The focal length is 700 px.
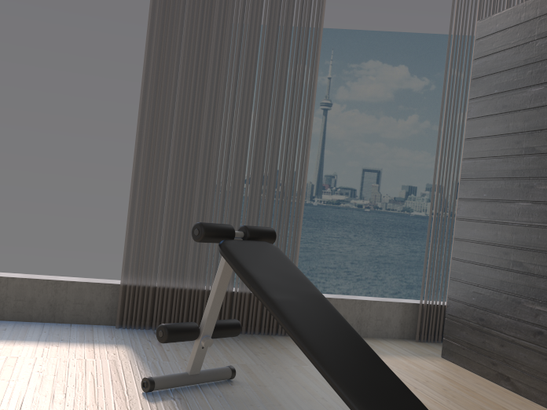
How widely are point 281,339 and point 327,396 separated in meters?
1.26

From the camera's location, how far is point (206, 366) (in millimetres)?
3547

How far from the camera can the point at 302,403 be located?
304cm

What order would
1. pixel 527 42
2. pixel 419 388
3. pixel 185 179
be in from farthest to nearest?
pixel 185 179
pixel 527 42
pixel 419 388

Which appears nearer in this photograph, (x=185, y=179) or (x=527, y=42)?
(x=527, y=42)

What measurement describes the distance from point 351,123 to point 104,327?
100.0 feet

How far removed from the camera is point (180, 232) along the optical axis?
4411 mm

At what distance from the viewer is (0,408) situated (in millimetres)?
2611

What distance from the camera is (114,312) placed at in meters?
4.36

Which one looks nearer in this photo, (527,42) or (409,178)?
(527,42)

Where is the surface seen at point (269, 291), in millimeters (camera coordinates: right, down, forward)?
(-16, 330, 2671)

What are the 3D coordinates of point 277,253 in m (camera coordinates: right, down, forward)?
(0.02, 0.21, 3.00)

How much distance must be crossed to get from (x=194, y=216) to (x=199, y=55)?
1003 mm

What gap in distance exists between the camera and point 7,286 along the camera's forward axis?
4200 millimetres

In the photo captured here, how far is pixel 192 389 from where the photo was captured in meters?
3.10

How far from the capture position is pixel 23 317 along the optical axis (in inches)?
166

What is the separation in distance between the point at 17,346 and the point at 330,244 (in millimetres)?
30817

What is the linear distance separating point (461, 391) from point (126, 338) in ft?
6.21

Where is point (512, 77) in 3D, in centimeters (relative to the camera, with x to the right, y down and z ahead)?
(136, -73, 391)

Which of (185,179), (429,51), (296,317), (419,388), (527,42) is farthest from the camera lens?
(429,51)

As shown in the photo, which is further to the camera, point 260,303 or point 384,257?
point 384,257

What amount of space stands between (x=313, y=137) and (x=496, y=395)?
31244 mm

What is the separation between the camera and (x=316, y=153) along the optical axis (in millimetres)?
34403
